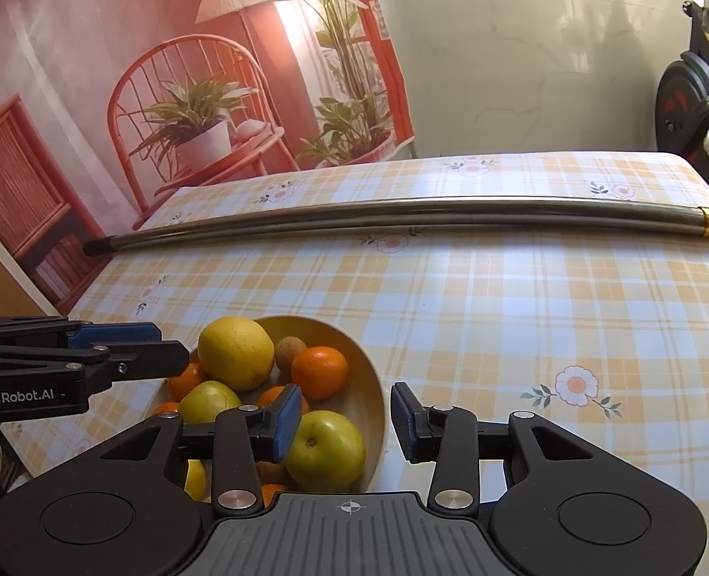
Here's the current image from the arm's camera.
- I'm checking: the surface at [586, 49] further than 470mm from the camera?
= Yep
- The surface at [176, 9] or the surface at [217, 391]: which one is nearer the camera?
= surface at [217, 391]
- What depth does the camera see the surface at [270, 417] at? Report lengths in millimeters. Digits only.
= 97
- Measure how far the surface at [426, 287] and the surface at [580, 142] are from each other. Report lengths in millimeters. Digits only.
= 1314
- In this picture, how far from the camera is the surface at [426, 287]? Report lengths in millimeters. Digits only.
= 305
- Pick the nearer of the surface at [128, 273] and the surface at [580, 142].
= surface at [128, 273]
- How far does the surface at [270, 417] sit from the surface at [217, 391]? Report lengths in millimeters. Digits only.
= 149
